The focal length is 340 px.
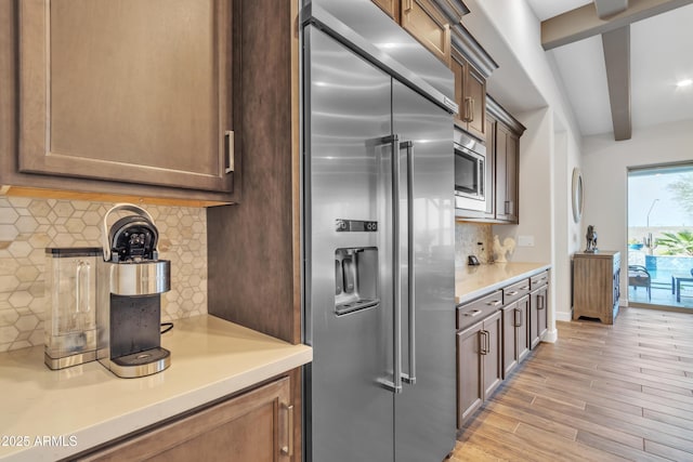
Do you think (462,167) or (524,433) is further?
(462,167)

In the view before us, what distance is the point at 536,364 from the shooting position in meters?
3.23

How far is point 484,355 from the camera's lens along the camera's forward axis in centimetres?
217

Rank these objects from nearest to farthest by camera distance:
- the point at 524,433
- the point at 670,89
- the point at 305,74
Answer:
the point at 305,74, the point at 524,433, the point at 670,89

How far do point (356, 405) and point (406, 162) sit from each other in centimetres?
93

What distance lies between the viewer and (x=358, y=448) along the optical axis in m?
1.18

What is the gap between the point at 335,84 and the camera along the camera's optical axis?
112 centimetres

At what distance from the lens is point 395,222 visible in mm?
1305

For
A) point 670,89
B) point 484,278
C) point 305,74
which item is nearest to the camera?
point 305,74

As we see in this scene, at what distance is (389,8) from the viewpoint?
142cm

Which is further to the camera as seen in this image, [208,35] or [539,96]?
[539,96]

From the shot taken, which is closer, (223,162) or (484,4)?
(223,162)

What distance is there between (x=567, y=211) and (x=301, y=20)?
4703mm

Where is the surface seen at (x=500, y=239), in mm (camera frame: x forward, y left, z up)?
(4172, -1882, -106)

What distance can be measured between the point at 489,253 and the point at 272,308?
3592 millimetres

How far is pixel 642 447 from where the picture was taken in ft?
6.52

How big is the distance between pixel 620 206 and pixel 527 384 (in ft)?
14.3

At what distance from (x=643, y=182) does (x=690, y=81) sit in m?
1.67

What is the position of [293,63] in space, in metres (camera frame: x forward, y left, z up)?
(1.03, 0.16, 0.50)

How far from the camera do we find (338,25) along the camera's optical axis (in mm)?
1107

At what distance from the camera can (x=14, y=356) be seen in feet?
3.12

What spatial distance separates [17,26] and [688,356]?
5159mm

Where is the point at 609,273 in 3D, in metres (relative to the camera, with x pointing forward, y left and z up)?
(4.56, -3.50, -0.56)
